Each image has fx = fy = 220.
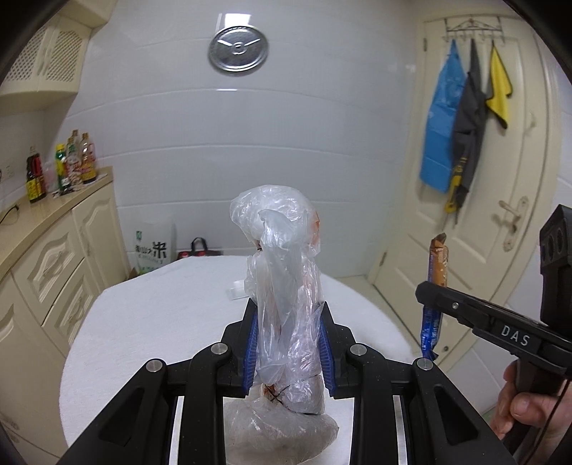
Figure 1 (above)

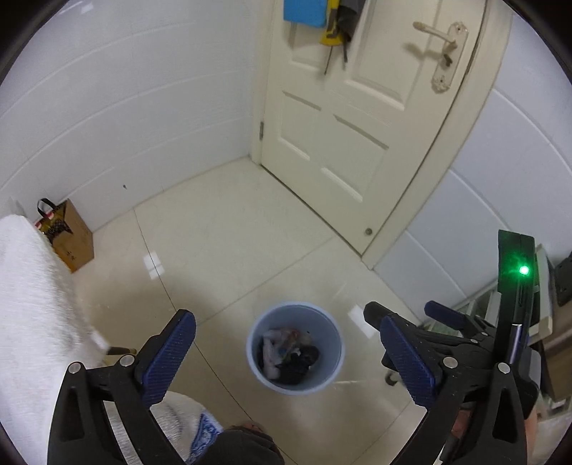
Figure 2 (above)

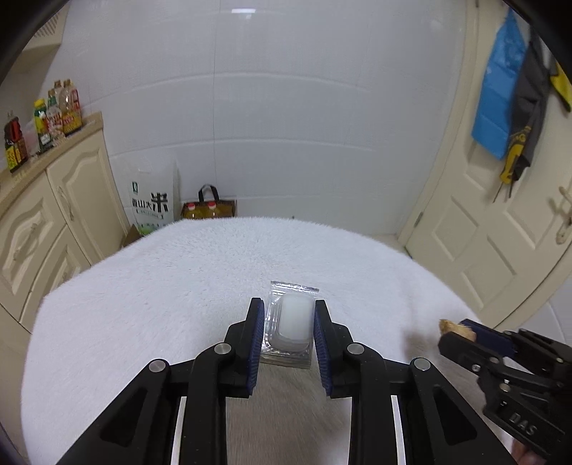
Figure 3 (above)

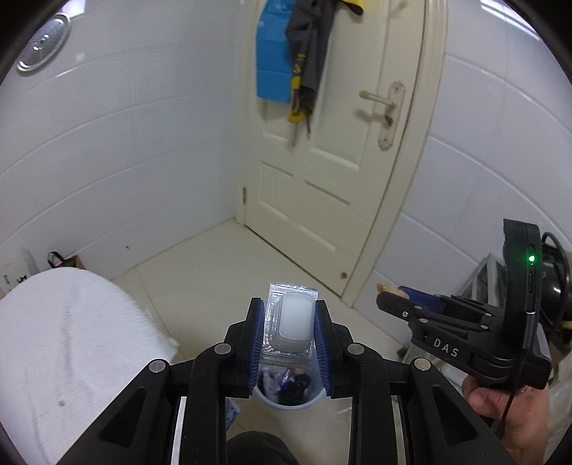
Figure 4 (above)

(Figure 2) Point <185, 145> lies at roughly six hundred thirteen millimetres from the camera.
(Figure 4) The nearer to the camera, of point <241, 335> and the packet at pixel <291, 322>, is point <241, 335>.
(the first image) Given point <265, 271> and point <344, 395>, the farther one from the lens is point <265, 271>.
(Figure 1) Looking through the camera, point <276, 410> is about eighty-five millimetres away.
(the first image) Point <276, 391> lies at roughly eighty-eight millimetres from the camera.
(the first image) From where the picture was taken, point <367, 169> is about eight hundred eighty-nine millimetres away.
